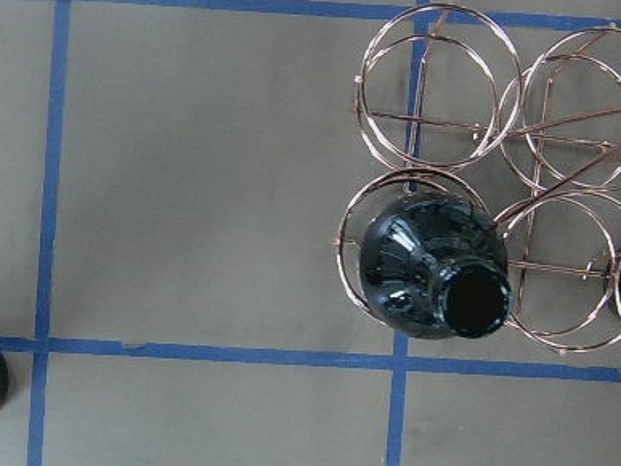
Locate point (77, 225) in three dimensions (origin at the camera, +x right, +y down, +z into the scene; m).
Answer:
(-0.158, -0.005, 0.515)

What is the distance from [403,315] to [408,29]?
0.243 m

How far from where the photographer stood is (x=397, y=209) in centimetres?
35.0

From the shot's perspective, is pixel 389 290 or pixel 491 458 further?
pixel 491 458

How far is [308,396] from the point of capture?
509 millimetres

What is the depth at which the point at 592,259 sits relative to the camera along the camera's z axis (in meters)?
0.503

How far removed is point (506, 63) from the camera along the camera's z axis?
0.509 metres

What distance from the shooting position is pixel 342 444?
0.508 meters

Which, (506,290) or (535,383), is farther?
(535,383)

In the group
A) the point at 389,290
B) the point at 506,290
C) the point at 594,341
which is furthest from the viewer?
the point at 594,341

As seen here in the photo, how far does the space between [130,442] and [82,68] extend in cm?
25.6

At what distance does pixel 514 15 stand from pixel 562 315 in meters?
0.208

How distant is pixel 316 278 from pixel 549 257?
0.525 feet

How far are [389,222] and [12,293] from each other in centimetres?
29.5

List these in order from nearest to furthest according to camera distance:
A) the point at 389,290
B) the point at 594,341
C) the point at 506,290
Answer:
1. the point at 506,290
2. the point at 389,290
3. the point at 594,341

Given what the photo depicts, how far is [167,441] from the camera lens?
0.511 metres

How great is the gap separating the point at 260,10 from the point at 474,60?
0.149m

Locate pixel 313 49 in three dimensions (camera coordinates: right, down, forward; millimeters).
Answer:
(2, -124, 512)

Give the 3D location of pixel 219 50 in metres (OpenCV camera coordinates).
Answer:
(-0.062, -0.123, 0.514)

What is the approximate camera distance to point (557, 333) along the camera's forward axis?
480 millimetres

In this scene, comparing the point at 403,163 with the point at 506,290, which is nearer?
the point at 506,290

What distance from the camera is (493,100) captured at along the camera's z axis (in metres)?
0.508

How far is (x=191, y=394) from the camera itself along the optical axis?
0.511 metres
